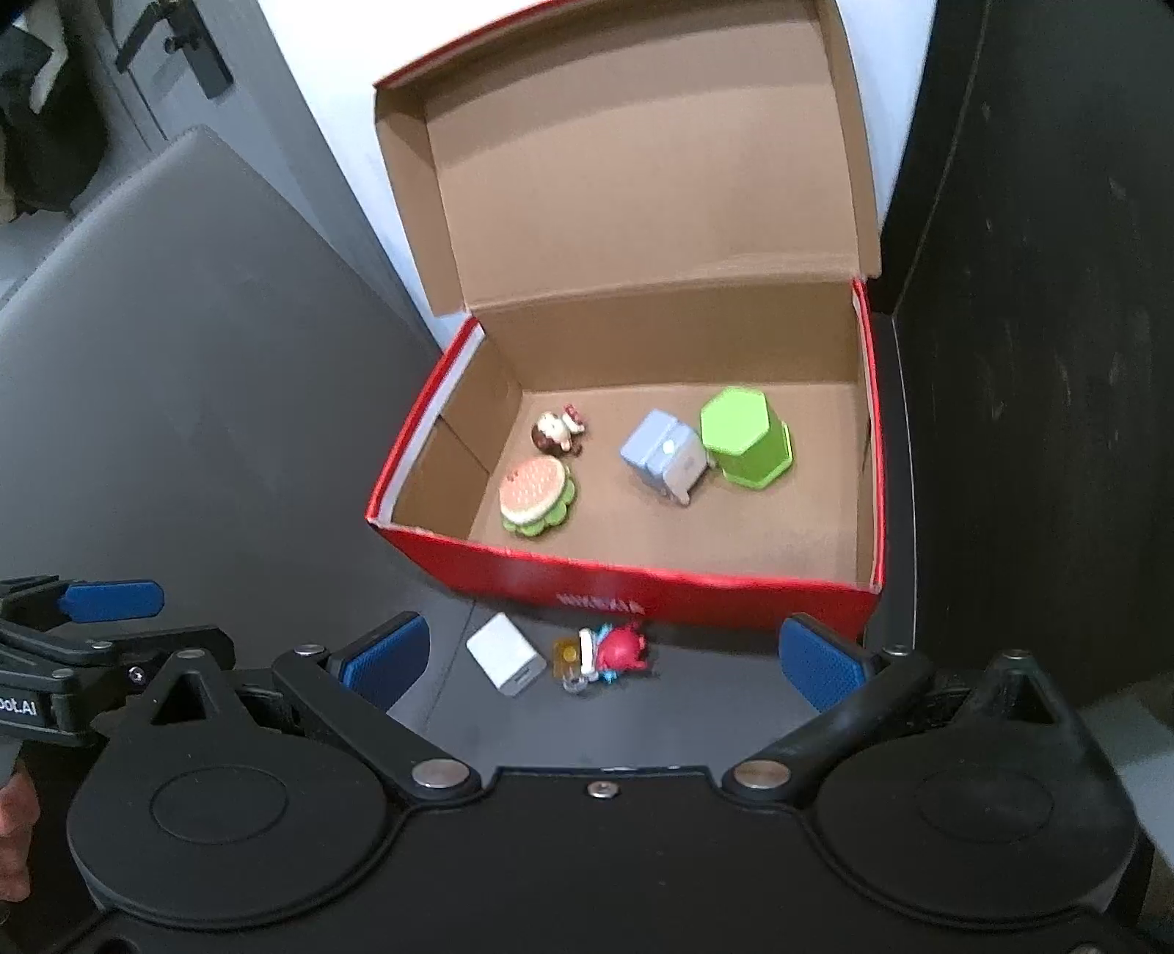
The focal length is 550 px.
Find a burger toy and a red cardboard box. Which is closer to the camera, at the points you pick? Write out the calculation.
Burger toy: at (536, 494), depth: about 40.6 cm
Red cardboard box: at (642, 190), depth: about 33.6 cm
Comparison: 33.6 < 40.6
Closer: red cardboard box
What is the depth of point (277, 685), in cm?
7.3
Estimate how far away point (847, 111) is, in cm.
24.6
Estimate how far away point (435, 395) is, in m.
0.405
